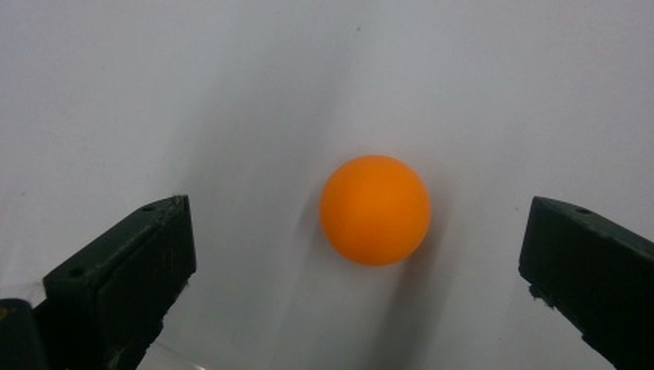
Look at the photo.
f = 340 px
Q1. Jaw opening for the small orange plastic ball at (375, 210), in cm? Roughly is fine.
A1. Approximately 4 cm

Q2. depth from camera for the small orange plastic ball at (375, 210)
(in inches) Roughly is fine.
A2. Approximately 4 in

